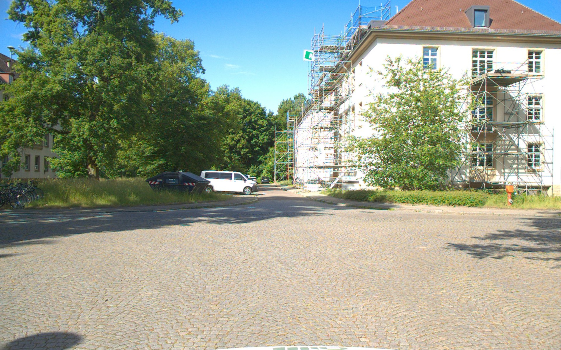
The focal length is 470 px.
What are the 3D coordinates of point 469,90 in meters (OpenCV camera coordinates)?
(14.22, -6.00, 36.48)

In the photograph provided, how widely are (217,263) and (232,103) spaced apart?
6239 cm

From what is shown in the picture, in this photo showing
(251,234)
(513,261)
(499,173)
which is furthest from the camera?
(499,173)

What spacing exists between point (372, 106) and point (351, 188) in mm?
6931

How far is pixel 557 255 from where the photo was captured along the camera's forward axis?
10.0m

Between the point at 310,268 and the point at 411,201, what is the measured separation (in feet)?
64.7

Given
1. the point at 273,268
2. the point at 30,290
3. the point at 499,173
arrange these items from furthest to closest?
1. the point at 499,173
2. the point at 273,268
3. the point at 30,290

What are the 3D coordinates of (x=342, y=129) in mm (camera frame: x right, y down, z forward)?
(6017, -4293, 49137)

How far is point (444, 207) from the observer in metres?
25.3

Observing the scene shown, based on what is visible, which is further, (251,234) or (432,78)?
(432,78)

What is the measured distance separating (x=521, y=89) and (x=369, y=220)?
26109 mm

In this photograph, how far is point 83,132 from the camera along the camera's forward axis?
40.5m

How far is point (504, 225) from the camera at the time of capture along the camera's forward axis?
627 inches

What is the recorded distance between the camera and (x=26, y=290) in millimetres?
6405

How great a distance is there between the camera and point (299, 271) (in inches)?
305

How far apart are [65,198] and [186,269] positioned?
17.7 meters

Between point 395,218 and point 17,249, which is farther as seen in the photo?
point 395,218

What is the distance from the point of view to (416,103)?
95.4 ft

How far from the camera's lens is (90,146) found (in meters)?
43.7

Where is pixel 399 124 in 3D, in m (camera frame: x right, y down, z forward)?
(7.62, -3.00, 31.43)

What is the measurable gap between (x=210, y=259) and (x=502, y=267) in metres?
5.35

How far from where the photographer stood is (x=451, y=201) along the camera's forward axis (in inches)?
990

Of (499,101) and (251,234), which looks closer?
(251,234)
